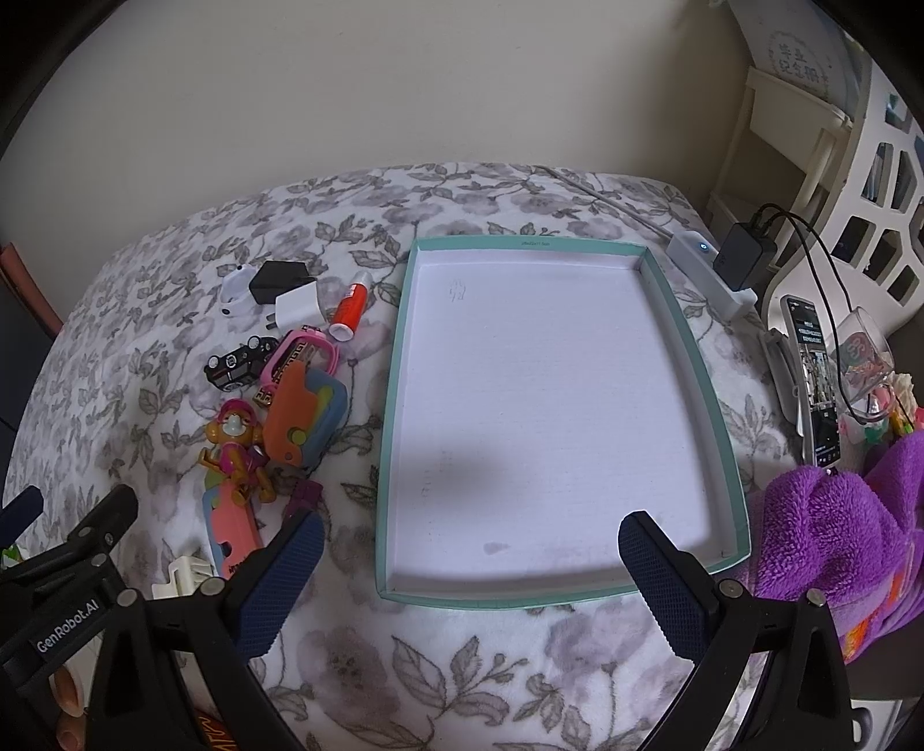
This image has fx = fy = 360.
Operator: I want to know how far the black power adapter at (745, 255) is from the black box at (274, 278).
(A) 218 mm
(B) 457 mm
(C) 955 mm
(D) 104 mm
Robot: B
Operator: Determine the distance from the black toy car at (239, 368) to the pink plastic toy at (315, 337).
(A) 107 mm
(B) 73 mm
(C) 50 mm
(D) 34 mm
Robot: B
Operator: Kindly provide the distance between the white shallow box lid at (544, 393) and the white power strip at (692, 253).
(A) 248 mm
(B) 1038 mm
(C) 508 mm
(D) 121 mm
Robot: A
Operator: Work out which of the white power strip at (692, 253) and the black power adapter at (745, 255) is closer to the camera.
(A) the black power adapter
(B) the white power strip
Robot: A
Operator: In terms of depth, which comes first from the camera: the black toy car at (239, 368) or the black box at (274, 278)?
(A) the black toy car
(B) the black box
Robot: A
